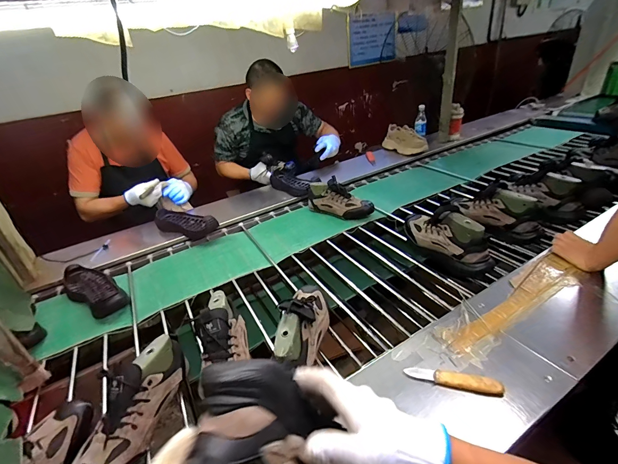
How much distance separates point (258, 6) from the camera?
1.17 m

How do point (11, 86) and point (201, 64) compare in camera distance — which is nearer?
point (11, 86)

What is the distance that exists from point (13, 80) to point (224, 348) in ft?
4.95

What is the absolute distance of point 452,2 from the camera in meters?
1.42

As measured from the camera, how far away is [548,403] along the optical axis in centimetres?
53.0

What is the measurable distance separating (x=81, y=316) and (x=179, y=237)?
0.42 meters

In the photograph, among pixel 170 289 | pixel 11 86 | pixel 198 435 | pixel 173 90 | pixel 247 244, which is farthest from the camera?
pixel 173 90

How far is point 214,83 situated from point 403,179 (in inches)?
66.23

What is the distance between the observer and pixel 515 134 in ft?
6.42

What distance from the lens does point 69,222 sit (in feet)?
4.94

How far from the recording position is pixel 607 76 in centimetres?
193.3

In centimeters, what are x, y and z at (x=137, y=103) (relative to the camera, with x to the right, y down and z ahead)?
(-72.6, -54.3, 133.6)

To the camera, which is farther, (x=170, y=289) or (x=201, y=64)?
(x=201, y=64)

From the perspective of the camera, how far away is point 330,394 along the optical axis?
0.36m

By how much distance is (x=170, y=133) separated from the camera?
2.31 metres

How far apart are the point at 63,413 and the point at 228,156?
132.6 centimetres

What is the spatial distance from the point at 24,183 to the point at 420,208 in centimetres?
170.8

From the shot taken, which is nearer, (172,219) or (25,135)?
(172,219)

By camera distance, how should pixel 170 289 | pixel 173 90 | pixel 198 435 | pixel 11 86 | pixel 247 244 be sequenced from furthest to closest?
1. pixel 173 90
2. pixel 11 86
3. pixel 247 244
4. pixel 170 289
5. pixel 198 435

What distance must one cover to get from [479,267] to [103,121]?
1502mm

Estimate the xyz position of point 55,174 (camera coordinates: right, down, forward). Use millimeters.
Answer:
(-1198, -273, 1494)

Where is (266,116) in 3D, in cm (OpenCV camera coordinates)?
(-21.1, -57.7, 157.6)

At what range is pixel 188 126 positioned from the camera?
7.799 ft
